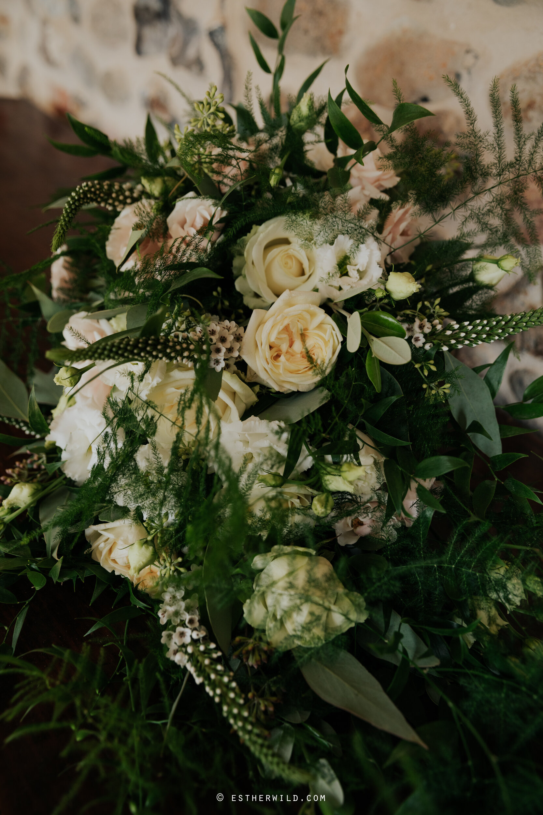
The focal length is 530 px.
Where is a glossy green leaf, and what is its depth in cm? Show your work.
Pixel: (356, 693)
Opposite edges: (308, 662), (422, 743)
Size in pixels = sqrt((422 - 308)**2 + (743 - 662)**2) = 140 px
Real size ~ 8.0 cm
Depth = focal length * real size / size in pixels = 530 * 8.0 / 140 = 30.3 cm
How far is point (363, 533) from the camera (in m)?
0.358
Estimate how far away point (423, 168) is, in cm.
39.5
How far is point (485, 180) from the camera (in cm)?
41.3
